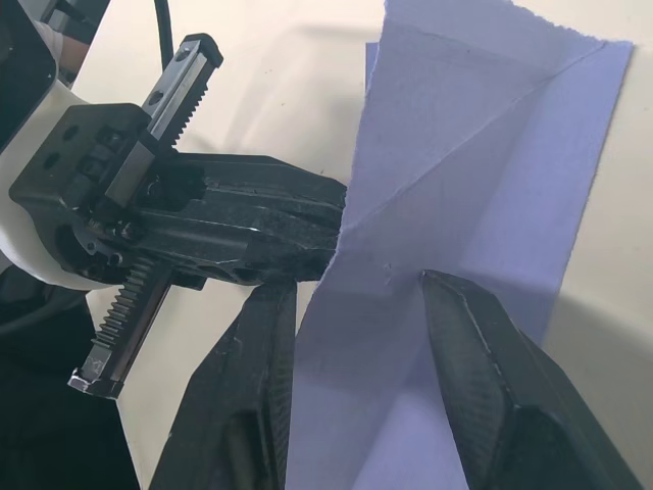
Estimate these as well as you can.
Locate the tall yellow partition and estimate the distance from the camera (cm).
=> I can't answer that: there isn't a tall yellow partition in the photo.
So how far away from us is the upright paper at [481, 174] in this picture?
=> Measured from the camera, the upright paper at [481, 174] is 10.4 cm away.
